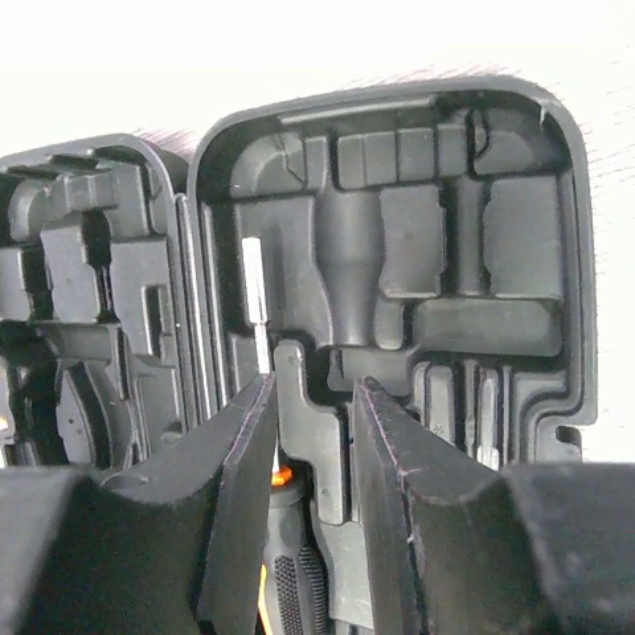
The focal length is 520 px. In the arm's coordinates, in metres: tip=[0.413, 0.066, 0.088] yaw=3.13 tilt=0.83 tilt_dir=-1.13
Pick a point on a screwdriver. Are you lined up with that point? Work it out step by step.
Screwdriver: pixel (294, 594)
Where the gripper would land if lowered straight down: (376, 351)
Offset right in the picture ≈ -0.035 m
Offset up in the picture ≈ -0.110 m
Picture right, in the arm's axes = (cos(yaw), sin(yaw)) = (cos(3.13), sin(3.13)) = (-1.000, 0.012)
Picture up, in the arm's axes = (-sin(yaw), cos(yaw)) = (-0.012, -1.000)
Move = offset right * picture right + offset up * picture up = -0.035 * (-1.000, 0.012) + (-0.110) * (-0.012, -1.000) = (0.036, 0.110) m
Target = tip + move = (0.413, 0.066) + (0.036, 0.110) = (0.449, 0.176) m
Length of the move = sqrt(0.036^2 + 0.110^2) = 0.116 m
Lined up (within 0.02 m)? 0.116 >= 0.02, so no
